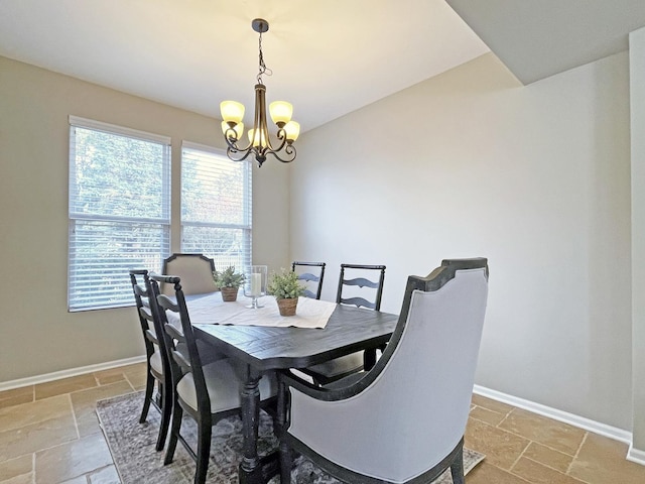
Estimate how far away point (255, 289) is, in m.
2.16
